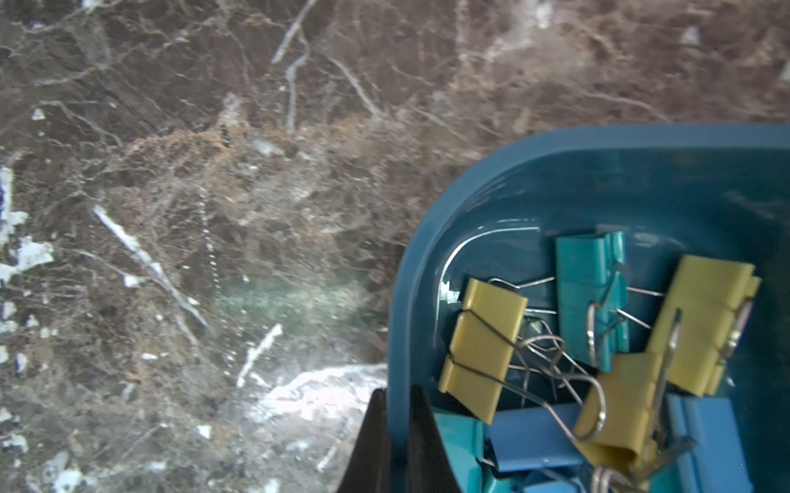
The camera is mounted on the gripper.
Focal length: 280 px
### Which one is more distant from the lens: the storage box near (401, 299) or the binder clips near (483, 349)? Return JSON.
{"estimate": "binder clips"}

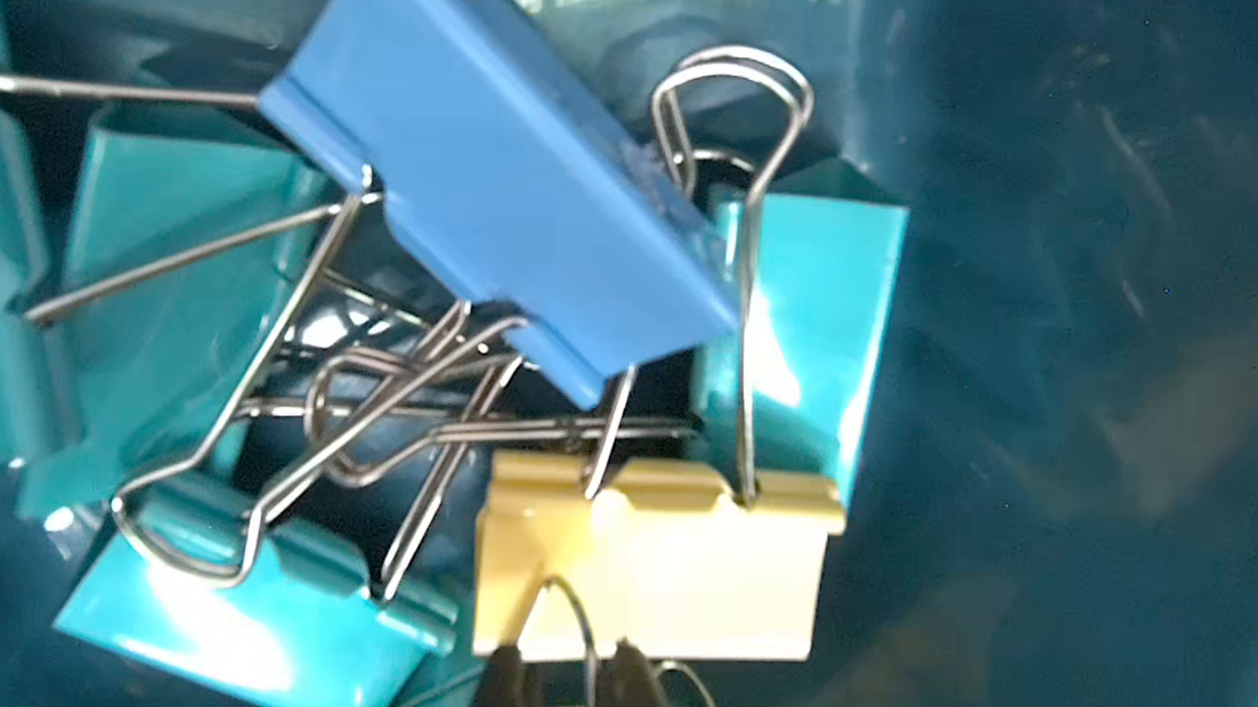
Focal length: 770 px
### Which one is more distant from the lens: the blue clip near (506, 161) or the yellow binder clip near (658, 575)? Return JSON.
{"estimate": "yellow binder clip"}

